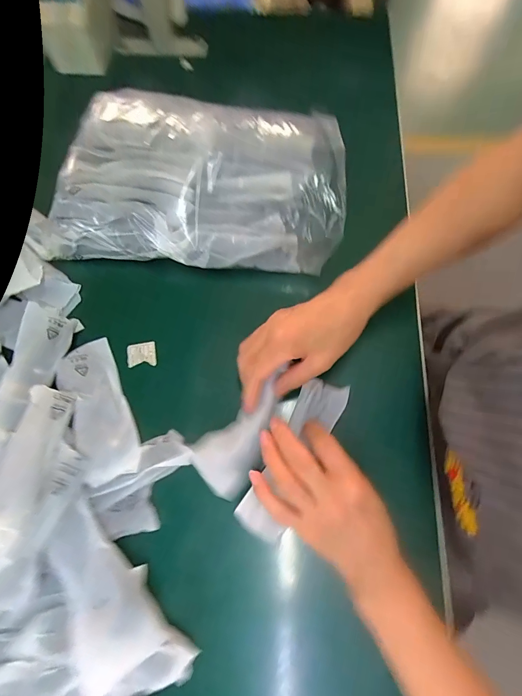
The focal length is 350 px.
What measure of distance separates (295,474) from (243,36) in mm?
690

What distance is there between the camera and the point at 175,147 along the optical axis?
0.37 meters

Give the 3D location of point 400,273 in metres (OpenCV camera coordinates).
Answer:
(0.123, -0.066, 0.307)

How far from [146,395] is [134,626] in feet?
1.24

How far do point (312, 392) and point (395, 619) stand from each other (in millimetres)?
187

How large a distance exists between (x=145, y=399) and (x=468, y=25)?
108.1 cm

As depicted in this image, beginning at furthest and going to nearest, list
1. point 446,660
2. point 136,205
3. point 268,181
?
point 268,181
point 136,205
point 446,660

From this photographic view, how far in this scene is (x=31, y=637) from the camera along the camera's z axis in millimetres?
264

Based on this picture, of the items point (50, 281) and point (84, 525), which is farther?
point (50, 281)

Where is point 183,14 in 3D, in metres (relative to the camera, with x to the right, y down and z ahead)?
(-0.096, -0.411, 0.428)

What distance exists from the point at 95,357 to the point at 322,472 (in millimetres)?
248

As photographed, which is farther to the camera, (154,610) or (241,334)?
(241,334)

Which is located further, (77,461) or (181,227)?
(181,227)

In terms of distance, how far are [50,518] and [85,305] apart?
0.36 metres

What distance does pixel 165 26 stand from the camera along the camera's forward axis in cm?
42.9

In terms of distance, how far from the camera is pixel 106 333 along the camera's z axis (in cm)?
57.8

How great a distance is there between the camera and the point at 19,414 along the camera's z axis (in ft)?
1.02

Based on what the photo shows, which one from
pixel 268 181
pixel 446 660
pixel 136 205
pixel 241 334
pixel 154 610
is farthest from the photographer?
pixel 241 334

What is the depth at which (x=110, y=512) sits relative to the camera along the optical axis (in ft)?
1.00

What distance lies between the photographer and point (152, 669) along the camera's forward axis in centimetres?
26.5

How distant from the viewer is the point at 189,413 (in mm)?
624

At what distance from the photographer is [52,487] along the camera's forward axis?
278 mm

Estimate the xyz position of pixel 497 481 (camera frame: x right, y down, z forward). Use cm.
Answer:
(15.4, 8.6, 22.5)
